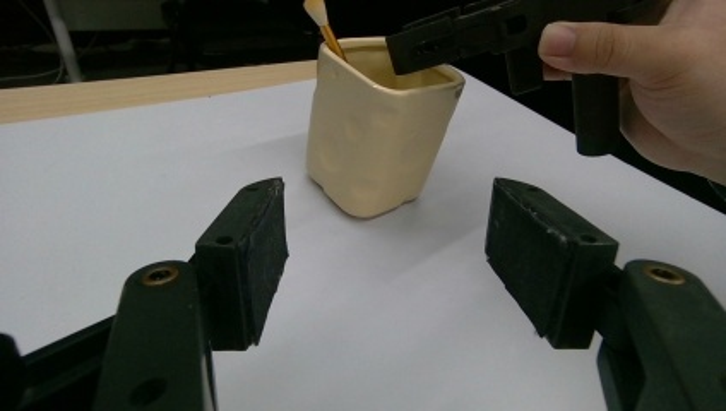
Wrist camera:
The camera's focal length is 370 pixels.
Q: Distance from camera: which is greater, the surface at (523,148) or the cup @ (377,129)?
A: surface at (523,148)
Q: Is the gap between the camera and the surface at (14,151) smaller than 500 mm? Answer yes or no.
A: yes
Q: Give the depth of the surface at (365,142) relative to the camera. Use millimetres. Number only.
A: 243
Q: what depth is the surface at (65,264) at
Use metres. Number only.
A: 0.216
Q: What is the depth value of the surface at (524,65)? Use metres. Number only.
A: 0.203
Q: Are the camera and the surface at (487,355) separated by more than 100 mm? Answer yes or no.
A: yes
